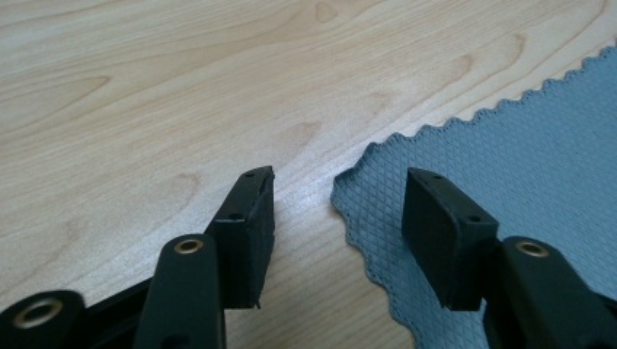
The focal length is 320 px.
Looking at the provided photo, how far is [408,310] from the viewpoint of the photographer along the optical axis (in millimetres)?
99

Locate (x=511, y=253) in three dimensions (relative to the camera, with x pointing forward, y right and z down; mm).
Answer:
(63, 41, 16)

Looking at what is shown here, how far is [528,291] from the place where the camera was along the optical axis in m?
0.054

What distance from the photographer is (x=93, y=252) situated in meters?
0.103

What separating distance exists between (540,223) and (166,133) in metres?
0.144

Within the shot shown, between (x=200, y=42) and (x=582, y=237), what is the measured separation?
174 millimetres

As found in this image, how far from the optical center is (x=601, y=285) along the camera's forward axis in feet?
0.330

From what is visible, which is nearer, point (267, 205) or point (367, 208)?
point (267, 205)

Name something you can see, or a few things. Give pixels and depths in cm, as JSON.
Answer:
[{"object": "cloth", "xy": [524, 146], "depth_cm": 12.8}]

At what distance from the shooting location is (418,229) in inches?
3.35

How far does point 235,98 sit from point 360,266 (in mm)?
84

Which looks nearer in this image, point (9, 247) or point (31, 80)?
point (9, 247)

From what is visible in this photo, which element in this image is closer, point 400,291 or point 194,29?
point 400,291

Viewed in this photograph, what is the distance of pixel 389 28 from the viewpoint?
0.511 ft

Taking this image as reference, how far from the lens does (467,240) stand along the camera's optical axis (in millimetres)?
68

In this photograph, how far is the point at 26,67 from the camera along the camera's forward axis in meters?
0.136

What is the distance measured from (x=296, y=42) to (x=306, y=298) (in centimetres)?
11.3

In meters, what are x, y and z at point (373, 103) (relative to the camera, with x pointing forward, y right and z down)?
(0.135, 0.027, -0.030)
